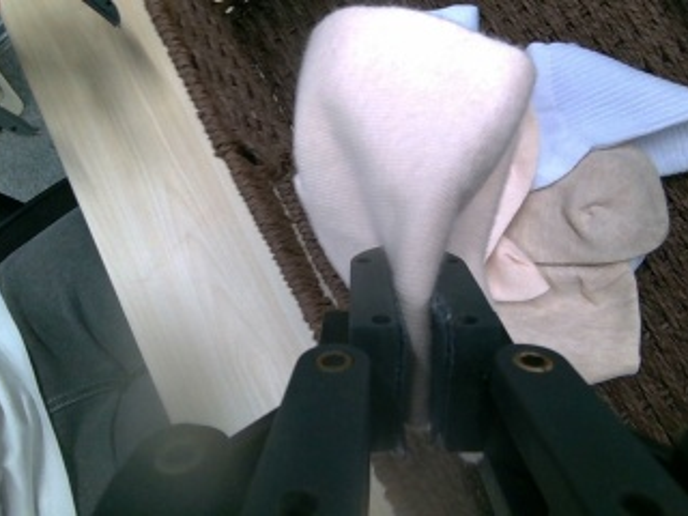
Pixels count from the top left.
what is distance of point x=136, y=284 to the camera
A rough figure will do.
about 34 centimeters
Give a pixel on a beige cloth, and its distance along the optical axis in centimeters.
x=585, y=226, 23 centimeters
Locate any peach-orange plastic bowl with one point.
can't see any peach-orange plastic bowl
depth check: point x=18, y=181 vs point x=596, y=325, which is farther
point x=18, y=181
